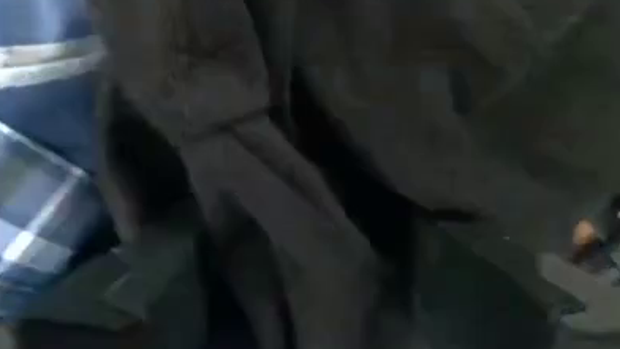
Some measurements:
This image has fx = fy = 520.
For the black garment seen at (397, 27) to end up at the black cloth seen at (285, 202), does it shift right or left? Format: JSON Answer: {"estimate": "left"}
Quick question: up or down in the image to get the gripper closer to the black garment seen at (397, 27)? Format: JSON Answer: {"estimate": "up"}
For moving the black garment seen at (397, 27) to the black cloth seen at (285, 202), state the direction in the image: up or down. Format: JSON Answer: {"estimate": "down"}
